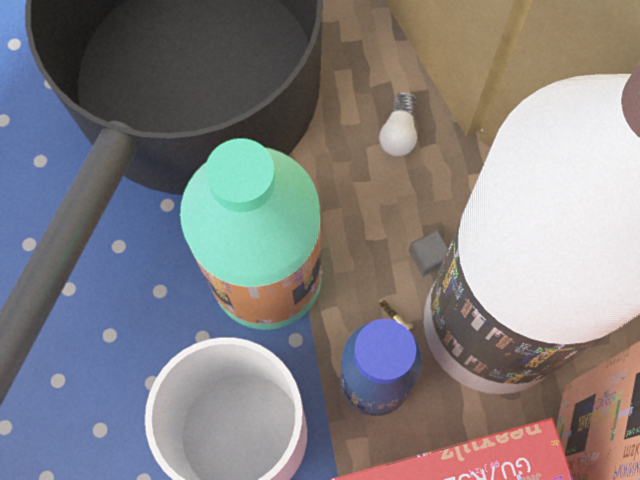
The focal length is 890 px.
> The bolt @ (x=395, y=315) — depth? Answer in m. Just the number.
0.538
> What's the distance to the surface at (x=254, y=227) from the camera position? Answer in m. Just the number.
0.409
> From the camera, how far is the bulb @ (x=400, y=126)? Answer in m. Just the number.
0.558
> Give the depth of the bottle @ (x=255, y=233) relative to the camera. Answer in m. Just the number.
0.412
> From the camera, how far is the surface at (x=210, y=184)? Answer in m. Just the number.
0.388
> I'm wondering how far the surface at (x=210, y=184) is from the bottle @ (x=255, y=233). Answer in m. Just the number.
0.037
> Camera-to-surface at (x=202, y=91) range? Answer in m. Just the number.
0.589
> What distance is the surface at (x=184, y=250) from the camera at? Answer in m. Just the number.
0.561
